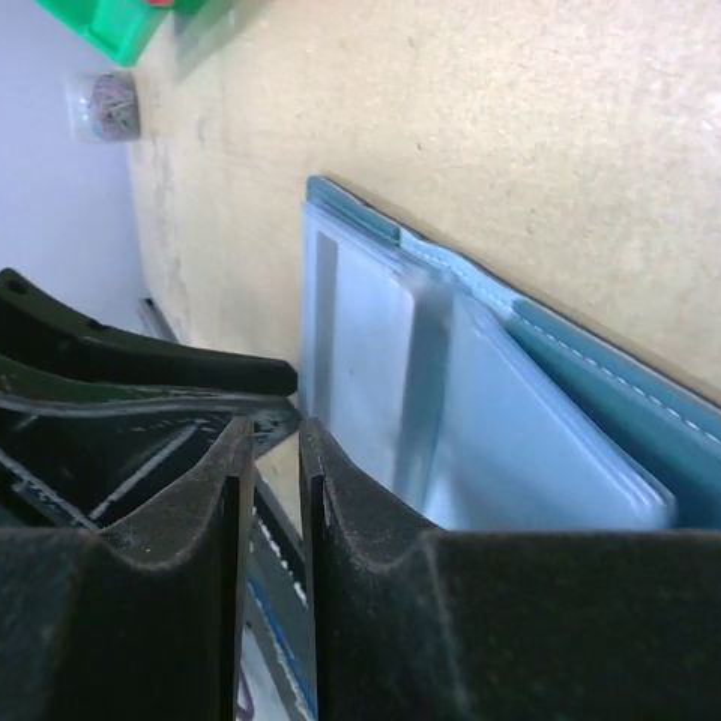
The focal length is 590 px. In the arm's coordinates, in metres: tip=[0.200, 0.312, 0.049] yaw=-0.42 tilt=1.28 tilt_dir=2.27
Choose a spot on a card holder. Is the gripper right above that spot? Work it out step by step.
Card holder: at (499, 416)
Where the gripper would land: (372, 413)
Gap right in the picture ≈ 0.040 m
Gap up in the picture ≈ 0.021 m
Picture right, in the arm's axes = (cos(yaw), sin(yaw)) = (cos(-0.42), sin(-0.42)) = (0.913, -0.408)
Picture up, in the arm's axes = (-sin(yaw), cos(yaw)) = (0.408, 0.913)
Move = gap right · picture right + gap up · picture up = 0.040 · (0.913, -0.408) + 0.021 · (0.408, 0.913) = (0.045, 0.003) m
New position = tip + move = (0.200, 0.312) + (0.045, 0.003) = (0.245, 0.315) m
Distance to move = √(0.045² + 0.003²) = 0.045 m
Lined up (within 0.02 m)? 0.045 ≥ 0.02, so no
